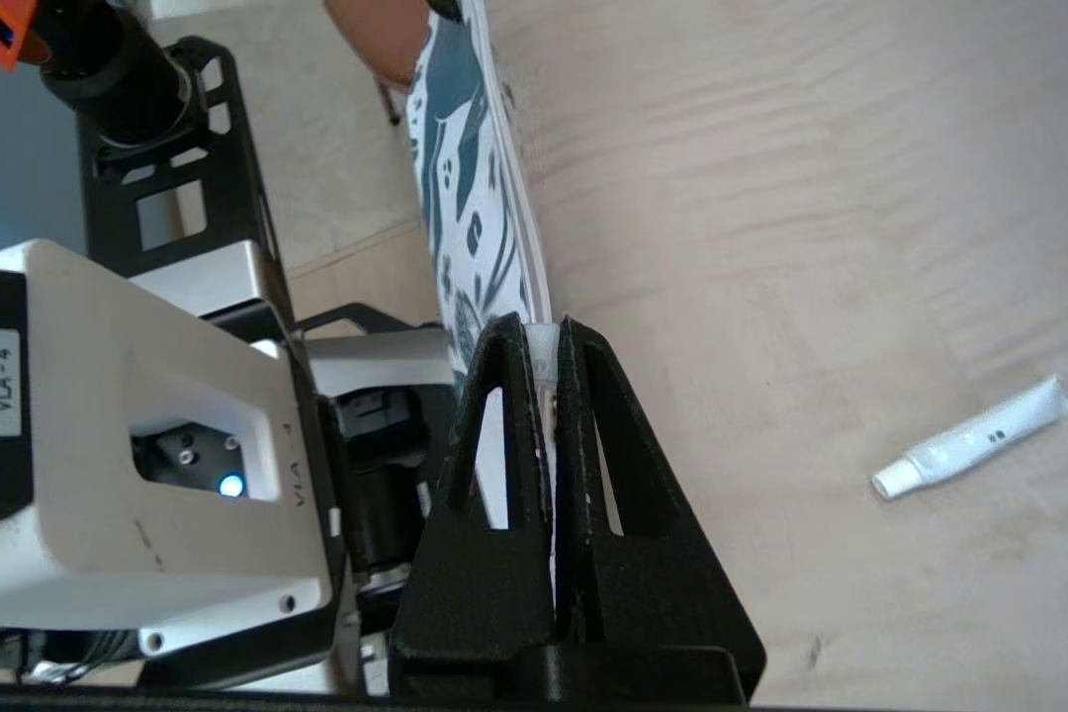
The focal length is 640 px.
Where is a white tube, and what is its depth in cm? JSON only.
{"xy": [968, 439], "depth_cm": 21.5}
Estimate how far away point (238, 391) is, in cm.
39.9
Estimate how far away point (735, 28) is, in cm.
28.7
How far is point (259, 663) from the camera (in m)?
0.421
